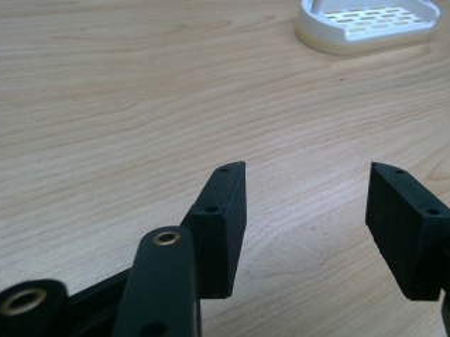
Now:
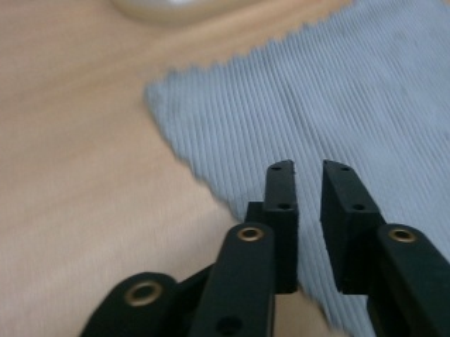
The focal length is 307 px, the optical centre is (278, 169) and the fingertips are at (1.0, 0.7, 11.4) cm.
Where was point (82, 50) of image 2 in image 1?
[288, 61]
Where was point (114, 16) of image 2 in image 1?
[303, 45]
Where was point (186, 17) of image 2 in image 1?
[350, 51]
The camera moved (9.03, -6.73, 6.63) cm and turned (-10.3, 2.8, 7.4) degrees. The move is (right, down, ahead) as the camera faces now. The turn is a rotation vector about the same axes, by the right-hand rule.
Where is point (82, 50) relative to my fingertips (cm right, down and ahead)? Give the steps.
Same point in image 1: (288, 61)
Lens distortion: small
Without the rotation = (288, 61) rotated by (10.3, -2.8, -7.4) degrees = (254, -5)
Parallax in x = 254 - 82 = 172 px
Pixels from centre = 254 - 278 = -24 px
Depth = (focal length × move right - pixels from centre × move ahead) / parallax = (307 × 9.03 - (-24) × 6.63) / 172 = (2772.21 - (-159.12)) / 172 = 2931.33 / 172 = 17.0 cm
Right of the camera ≈ -11.0 cm
Down from the camera ≈ -6.7 cm
Offset = (right, down, depth) - fingertips = (-11.0, -6.7, 17.0) - (1.0, 0.7, 11.4) = (-12.0, -7.4, 5.6) cm
Would the fingertips close on that exact spot? no
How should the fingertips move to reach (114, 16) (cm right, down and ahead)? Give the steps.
Same point in image 1: (303, 45)
Lens distortion: small
Without the rotation = (303, 45) rotated by (10.3, -2.8, -7.4) degrees = (268, -26)
Parallax in x = 268 - 114 = 154 px
Pixels from centre = 268 - 278 = -10 px
Depth = (focal length × move right - pixels from centre × move ahead) / parallax = (307 × 9.03 - (-10) × 6.63) / 154 = (2772.21 - (-66.3)) / 154 = 2838.51 / 154 = 18.4 cm
Right of the camera = (x - centre x) × depth / focal length = (114 - 278) × 18.4 / 307 = -9.8 cm
Down from the camera = (y - centre y) × depth / focal length = (16 - 169) × 18.4 / 307 = -9.2 cm
Offset = (right, down, depth) - fingertips = (-9.8, -9.2, 18.4) - (1.0, 0.7, 11.4) = (-10.8, -9.9, 7.0) cm
Would the fingertips close on that exact spot? no
